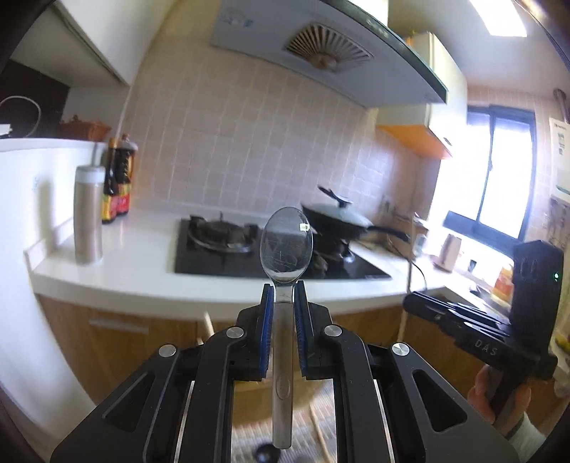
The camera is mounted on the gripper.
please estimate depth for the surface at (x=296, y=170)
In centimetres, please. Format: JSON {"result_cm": 99}
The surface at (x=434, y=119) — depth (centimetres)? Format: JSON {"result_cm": 77}
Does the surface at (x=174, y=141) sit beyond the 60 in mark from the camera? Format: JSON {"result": false}
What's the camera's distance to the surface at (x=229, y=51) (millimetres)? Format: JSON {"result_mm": 662}
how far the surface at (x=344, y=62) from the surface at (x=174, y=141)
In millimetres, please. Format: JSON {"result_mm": 748}
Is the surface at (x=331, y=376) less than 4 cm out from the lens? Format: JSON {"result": false}
